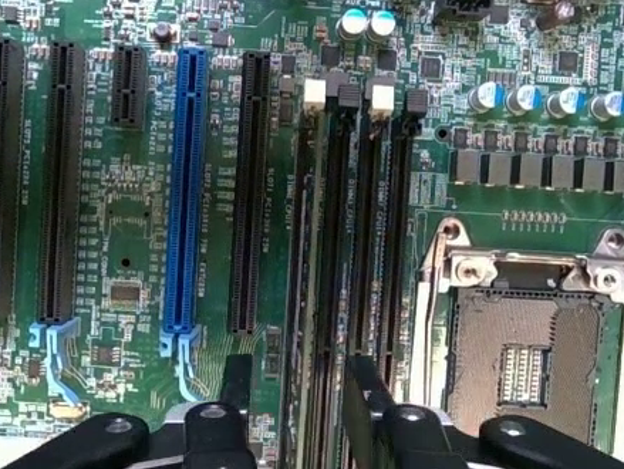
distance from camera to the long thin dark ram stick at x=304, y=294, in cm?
approx. 18.7 cm
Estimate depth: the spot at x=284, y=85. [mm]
approx. 183 mm
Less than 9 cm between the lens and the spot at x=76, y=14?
no
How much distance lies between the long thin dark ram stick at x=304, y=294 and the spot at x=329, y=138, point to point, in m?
approx. 0.052 m
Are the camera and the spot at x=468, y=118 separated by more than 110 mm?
yes
